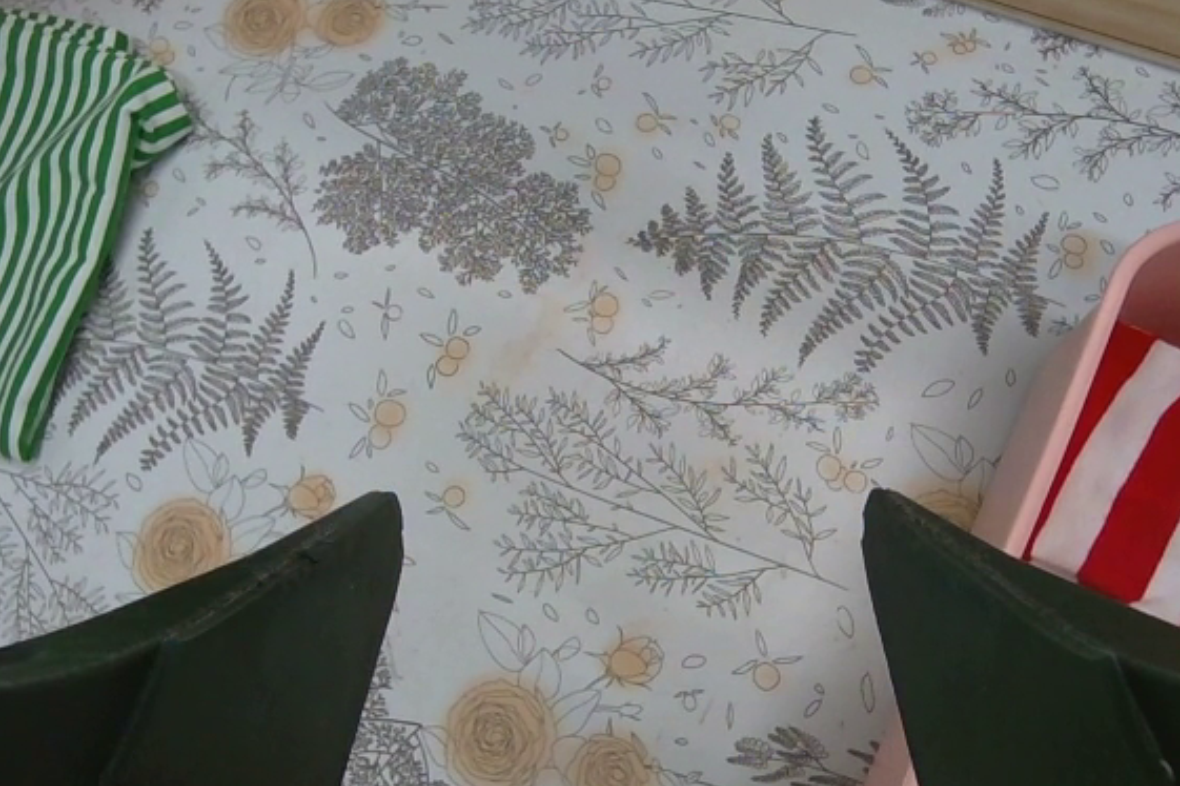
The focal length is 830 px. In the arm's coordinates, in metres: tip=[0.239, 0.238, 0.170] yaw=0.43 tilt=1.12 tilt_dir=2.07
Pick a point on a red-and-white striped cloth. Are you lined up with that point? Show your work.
Red-and-white striped cloth: pixel (1176, 444)
Where the gripper would land if lowered vertically: (691, 561)
Gap right in the image ≈ 0.140 m
Gap up in the image ≈ 0.027 m
Image right, in the arm's axes = (cos(yaw), sin(yaw)) = (cos(0.43), sin(0.43)) = (0.909, 0.417)
Image up, in the arm's axes = (-sin(yaw), cos(yaw)) = (-0.417, 0.909)
Move = gap right × image right + gap up × image up = 0.140 × (0.909, 0.417) + 0.027 × (-0.417, 0.909) = (0.116, 0.083) m
Goal = tip + move = (0.239, 0.238) + (0.116, 0.083) = (0.355, 0.321) m
Length of the move = √(0.116² + 0.083²) = 0.143 m
Lined up (within 0.02 m)? 0.143 ≥ 0.02, so no
